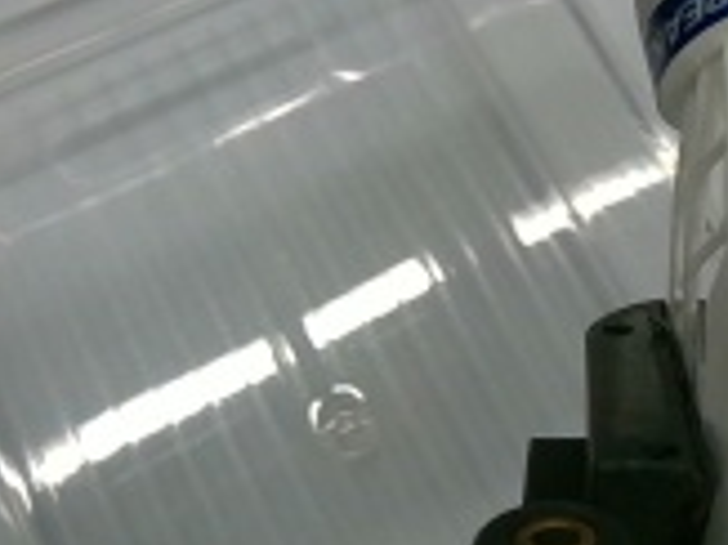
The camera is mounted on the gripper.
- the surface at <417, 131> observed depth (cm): 26
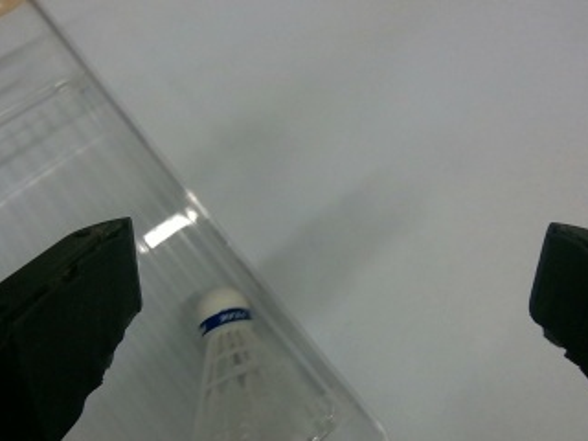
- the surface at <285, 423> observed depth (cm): 20
